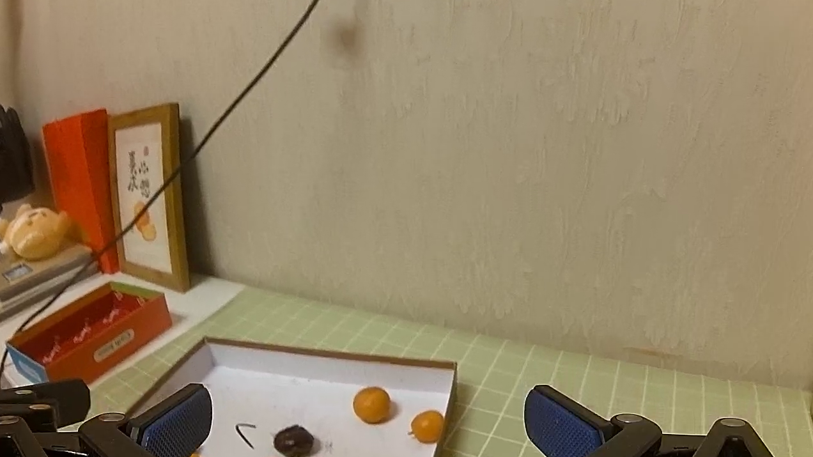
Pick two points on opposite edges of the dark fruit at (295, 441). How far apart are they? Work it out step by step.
Real size ≈ 4.0 cm
Opposite edges: (273, 441), (314, 441)
Size in the image = 314 − 273 = 41 px
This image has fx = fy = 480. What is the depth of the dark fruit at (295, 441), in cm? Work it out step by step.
Distance = focal length × real size ÷ size in the image = 480 × 4.0 ÷ 41 = 46.8 cm
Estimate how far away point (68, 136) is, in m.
0.871
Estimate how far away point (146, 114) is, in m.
0.789
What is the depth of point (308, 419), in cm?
50.4
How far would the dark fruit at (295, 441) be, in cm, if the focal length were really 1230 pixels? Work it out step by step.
Distance = focal length × real size ÷ size in the image = 1230 × 4.0 ÷ 41 = 120.0 cm
